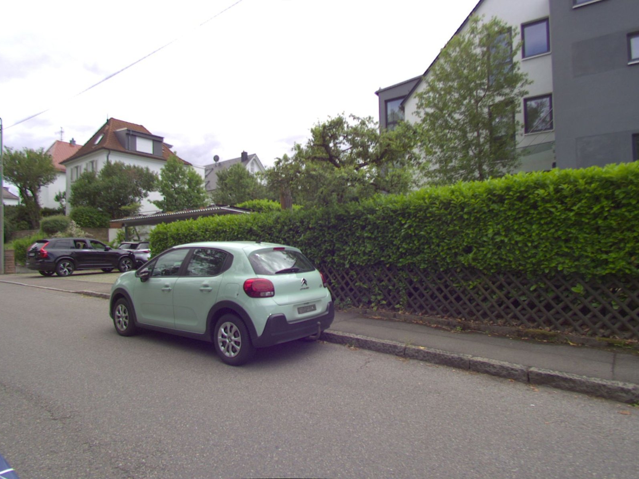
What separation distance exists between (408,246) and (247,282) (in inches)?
132

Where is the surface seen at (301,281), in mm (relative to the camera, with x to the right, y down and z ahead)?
(-233, 506, 4970)

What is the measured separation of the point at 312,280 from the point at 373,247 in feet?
8.05

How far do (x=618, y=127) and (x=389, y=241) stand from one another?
9.51 meters

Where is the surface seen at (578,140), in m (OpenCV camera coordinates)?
(7.79, -2.91, 12.68)

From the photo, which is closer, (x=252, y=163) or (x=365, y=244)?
(x=365, y=244)

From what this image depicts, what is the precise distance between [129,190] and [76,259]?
13.4 metres

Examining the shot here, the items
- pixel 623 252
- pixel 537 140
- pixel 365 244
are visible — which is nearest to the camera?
pixel 623 252

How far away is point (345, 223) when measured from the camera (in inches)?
310

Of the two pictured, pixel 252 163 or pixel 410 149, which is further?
pixel 252 163

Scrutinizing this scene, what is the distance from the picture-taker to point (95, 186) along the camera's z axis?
90.8 ft

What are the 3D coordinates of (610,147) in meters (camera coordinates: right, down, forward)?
(8.39, -2.60, 12.25)

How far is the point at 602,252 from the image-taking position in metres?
5.48

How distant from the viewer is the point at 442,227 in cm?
668

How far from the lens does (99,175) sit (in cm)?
3040

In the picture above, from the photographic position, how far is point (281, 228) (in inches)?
345

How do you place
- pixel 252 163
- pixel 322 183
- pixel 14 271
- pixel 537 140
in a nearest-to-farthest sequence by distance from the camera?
pixel 322 183 → pixel 537 140 → pixel 14 271 → pixel 252 163

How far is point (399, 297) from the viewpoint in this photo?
23.3ft

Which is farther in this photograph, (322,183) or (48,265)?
(48,265)

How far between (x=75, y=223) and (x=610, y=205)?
98.3ft

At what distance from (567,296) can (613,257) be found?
0.71m

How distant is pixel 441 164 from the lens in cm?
1468

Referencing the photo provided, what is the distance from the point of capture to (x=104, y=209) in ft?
91.1
